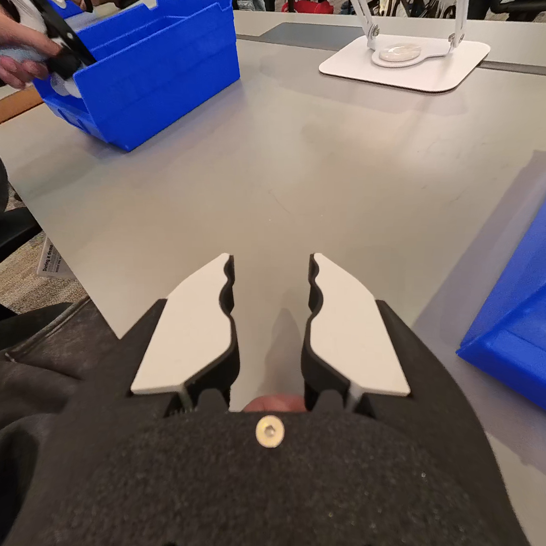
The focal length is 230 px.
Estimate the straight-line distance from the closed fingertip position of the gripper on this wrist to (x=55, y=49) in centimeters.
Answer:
43.2

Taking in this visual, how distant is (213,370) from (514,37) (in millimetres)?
643

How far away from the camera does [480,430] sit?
5.3 cm

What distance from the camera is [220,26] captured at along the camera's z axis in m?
0.361

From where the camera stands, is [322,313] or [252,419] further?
[322,313]

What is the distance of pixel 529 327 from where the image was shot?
15.7cm

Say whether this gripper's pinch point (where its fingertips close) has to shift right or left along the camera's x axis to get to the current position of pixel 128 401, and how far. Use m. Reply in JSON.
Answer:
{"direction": "left", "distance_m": 0.036}

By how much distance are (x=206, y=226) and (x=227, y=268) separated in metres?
0.159

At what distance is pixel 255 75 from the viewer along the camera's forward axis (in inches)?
17.32

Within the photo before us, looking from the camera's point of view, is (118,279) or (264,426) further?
(118,279)

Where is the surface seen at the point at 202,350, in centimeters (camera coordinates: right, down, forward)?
(-2.2, 2.4, 7.1)

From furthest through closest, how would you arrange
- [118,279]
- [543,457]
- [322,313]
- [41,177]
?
[41,177] > [118,279] > [543,457] > [322,313]

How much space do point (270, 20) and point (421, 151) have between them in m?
0.652

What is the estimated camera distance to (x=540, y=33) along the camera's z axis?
0.359 meters

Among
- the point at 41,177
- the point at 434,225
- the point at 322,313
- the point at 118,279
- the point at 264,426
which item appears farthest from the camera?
the point at 41,177

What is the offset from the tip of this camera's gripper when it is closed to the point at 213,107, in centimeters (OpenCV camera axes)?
(-10.3, -27.8, 25.4)

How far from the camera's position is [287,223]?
0.788 ft

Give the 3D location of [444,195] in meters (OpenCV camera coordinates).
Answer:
(0.171, -0.077, 0.228)

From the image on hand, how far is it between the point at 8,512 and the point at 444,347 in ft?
1.101

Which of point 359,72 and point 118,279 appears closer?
point 118,279

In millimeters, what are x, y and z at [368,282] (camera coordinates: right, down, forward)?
(80, 8, 193)

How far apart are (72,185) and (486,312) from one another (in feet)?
1.629

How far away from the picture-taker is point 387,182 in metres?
0.248

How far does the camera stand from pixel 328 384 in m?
0.069

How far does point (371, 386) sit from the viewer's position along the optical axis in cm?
6.2

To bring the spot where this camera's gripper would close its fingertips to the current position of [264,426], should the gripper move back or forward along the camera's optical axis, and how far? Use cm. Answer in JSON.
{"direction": "back", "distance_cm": 9.3}

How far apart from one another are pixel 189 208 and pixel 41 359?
25.4 cm
